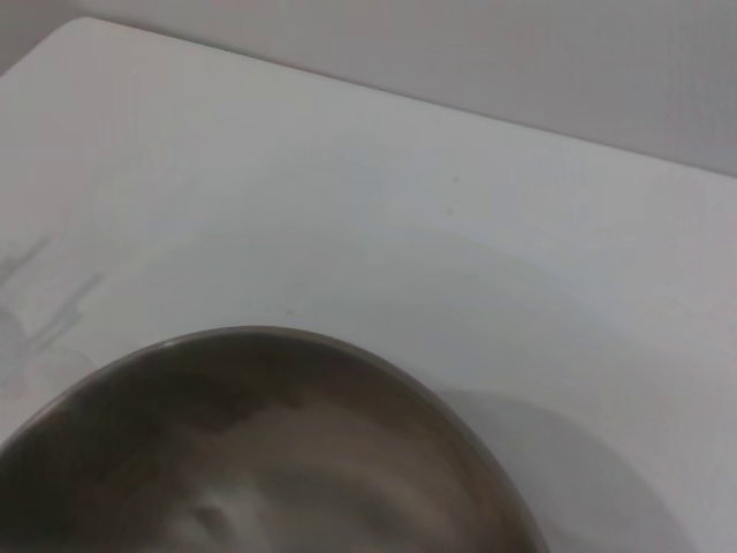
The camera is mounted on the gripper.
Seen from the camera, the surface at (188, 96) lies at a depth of 55.6 centimeters.
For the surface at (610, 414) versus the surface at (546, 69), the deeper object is the surface at (546, 69).
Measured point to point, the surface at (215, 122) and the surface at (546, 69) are 25.1 centimeters apart.
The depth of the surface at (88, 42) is 65.7 centimeters.
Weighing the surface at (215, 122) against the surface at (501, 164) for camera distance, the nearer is the surface at (501, 164).
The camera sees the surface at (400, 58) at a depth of 45.8 centimeters.
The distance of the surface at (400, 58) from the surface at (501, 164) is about 10.9 centimeters.
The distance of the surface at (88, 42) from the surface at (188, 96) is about 17.5 centimeters.
